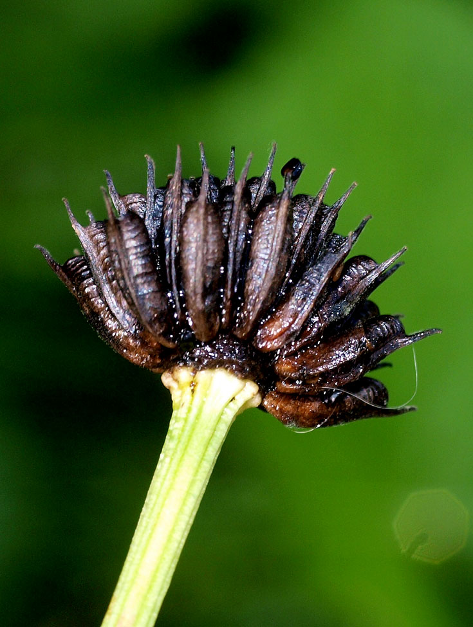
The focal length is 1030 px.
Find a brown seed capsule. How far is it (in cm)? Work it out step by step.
Location: (241, 289)
Opposite edges: (71, 218), (425, 337)
Span in the image = sqrt((425 - 71)**2 + (337 - 218)**2) = 373 px
Actual span ~ 2.0 cm
Distance = focal length * actual span / span in the image = 1030 * 2.0 / 373 = 5.5 cm
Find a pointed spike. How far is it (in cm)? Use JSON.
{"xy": [266, 175], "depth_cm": 5.5}
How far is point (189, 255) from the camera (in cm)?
5.3
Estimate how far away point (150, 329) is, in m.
0.054
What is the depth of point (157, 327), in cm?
5.4
